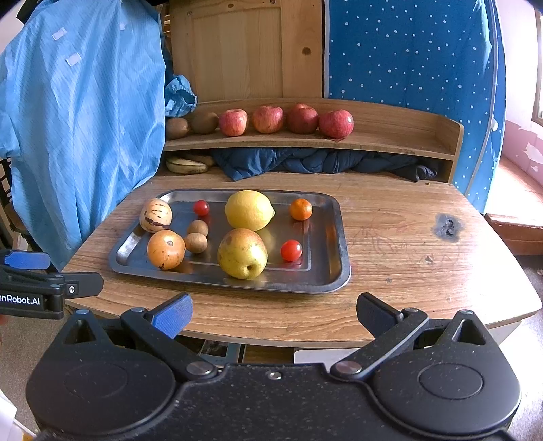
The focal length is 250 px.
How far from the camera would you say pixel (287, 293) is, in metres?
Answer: ~0.259 m
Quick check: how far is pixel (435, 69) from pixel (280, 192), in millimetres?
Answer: ~480 mm
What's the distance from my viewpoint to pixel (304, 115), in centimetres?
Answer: ~46.3 cm
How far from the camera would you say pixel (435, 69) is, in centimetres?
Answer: ~40.5 cm
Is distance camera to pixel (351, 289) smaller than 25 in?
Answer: yes
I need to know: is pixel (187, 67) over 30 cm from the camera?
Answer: yes
